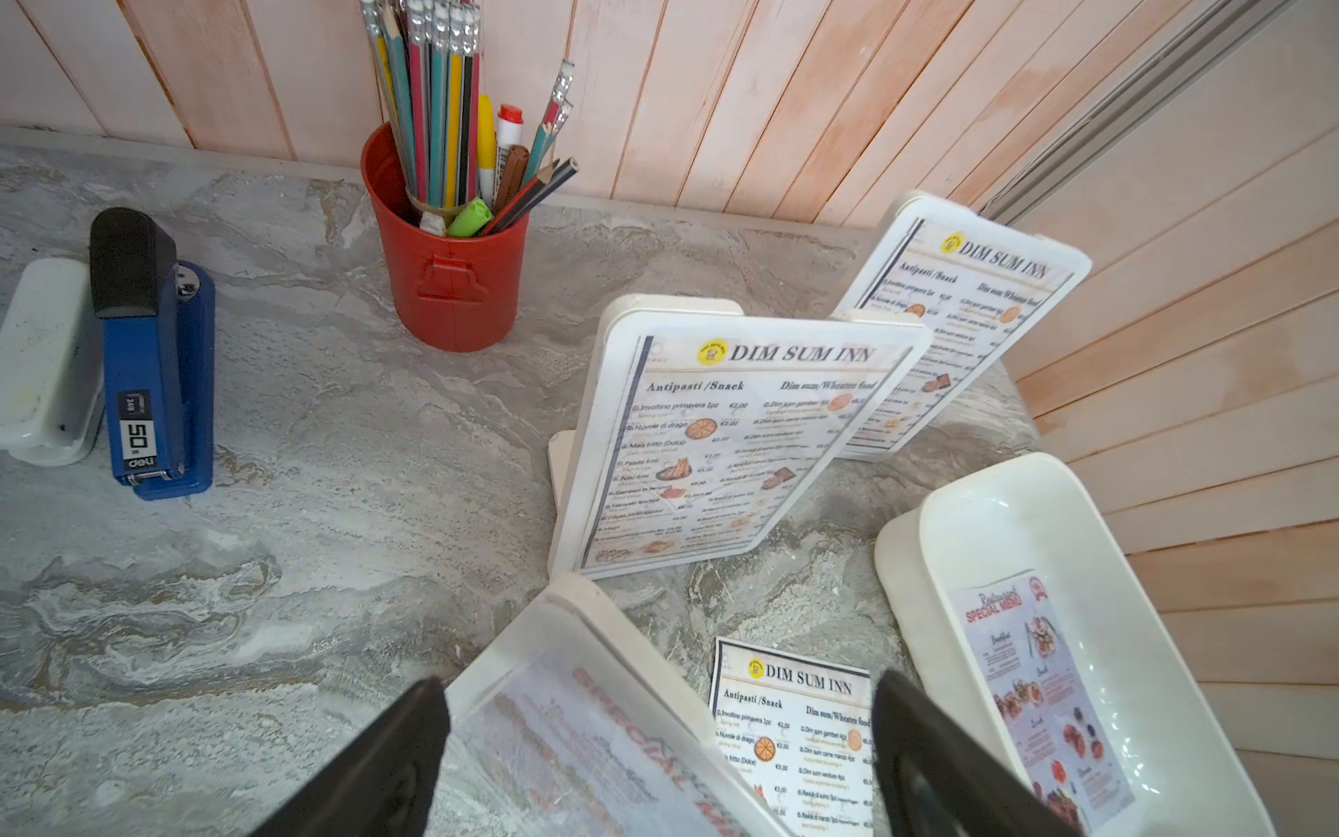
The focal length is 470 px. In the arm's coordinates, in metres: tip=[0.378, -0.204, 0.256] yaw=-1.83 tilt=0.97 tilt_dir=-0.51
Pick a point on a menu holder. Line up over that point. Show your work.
Menu holder: at (616, 626)
Where the gripper would land: (615, 689)
Error right in the image ~ -0.003 m
Error up in the image ~ 0.014 m
Image right, in the arm's axes = (cos(yaw), sin(yaw)) = (cos(-1.83), sin(-1.83)) = (-0.256, -0.967)
Image up, in the arm's axes = (-sin(yaw), cos(yaw)) = (0.967, -0.256)
Move = error right * image right + error up * image up = -0.003 * (-0.256, -0.967) + 0.014 * (0.967, -0.256) = (0.014, -0.001) m
Goal = tip + move = (0.378, -0.204) + (0.014, -0.001) = (0.392, -0.205) m
Length of the move = sqrt(0.014**2 + (-0.001)**2) = 0.014 m
Lined up before moving (within 0.02 m)? 0.014 < 0.02, so yes
